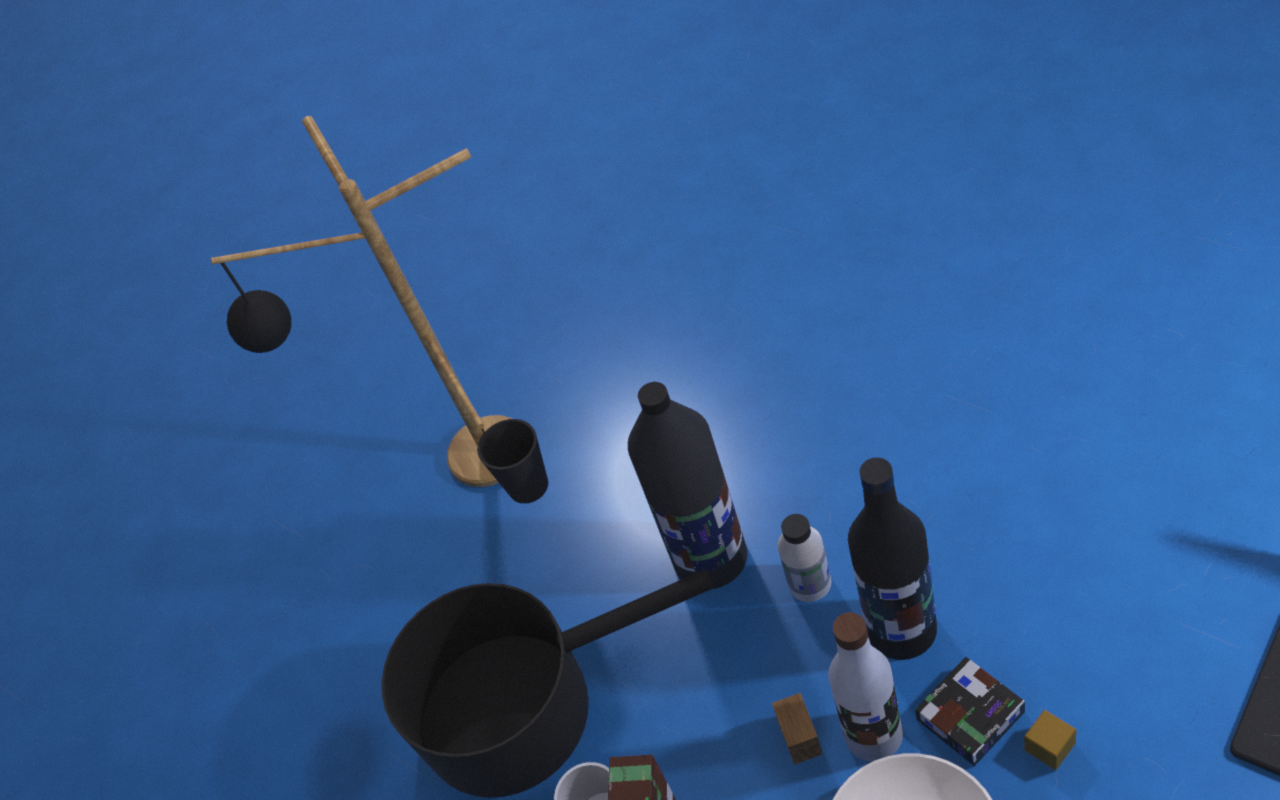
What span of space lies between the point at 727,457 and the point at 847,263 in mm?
337

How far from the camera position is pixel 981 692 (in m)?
1.407

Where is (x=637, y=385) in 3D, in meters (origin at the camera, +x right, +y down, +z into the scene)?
(-0.003, -0.019, 1.792)

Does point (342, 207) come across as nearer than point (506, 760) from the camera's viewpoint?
No

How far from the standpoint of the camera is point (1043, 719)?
136.7 cm

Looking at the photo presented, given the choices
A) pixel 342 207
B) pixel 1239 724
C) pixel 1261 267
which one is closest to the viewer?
pixel 1239 724

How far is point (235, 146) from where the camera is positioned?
7.553ft

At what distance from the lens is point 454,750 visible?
5.007 ft

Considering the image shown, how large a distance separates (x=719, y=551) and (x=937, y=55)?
0.923 metres

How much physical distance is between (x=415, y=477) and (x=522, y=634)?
11.69 inches

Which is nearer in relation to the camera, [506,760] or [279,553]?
[506,760]

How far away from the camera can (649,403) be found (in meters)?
1.365

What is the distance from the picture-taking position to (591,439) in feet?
5.757

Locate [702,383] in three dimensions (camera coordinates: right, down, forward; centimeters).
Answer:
(8.0, -2.1, 177.0)

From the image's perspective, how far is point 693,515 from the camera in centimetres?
146.5

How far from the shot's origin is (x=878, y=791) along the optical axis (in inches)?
54.32

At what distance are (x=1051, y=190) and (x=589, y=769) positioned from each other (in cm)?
98.2
